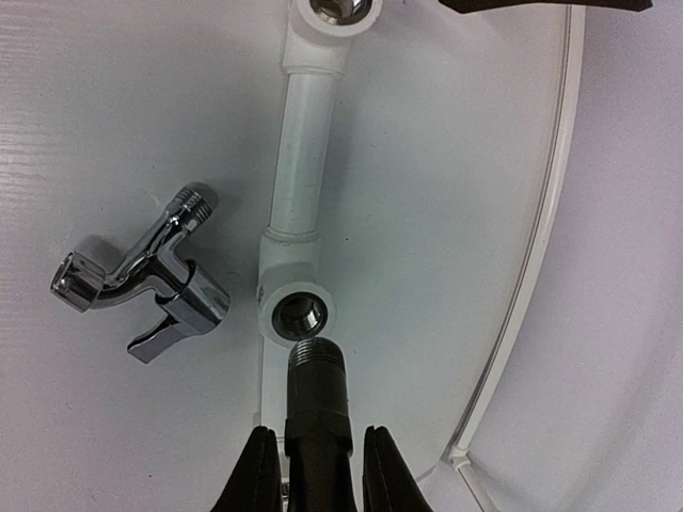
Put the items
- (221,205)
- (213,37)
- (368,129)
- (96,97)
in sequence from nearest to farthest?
(96,97), (213,37), (221,205), (368,129)

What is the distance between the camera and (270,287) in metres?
0.177

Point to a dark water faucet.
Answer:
(314, 389)

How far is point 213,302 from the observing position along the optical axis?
177 mm

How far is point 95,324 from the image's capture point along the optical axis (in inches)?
6.51

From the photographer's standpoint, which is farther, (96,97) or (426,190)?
(426,190)

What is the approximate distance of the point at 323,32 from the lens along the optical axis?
0.448 ft

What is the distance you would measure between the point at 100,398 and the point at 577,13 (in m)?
0.688

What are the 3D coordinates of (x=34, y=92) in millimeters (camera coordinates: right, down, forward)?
(-130, -72, 112)

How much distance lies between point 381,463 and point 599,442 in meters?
0.588

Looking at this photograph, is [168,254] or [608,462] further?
[608,462]

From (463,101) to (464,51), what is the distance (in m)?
0.045

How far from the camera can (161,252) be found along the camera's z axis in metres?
0.158

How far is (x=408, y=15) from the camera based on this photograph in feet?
0.724

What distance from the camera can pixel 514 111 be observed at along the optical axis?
0.348 metres

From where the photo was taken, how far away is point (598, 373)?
17.44 inches

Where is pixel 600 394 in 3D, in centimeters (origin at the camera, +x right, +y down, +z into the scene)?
(41.0, 21.1, 43.6)

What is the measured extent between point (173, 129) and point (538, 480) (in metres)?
0.711
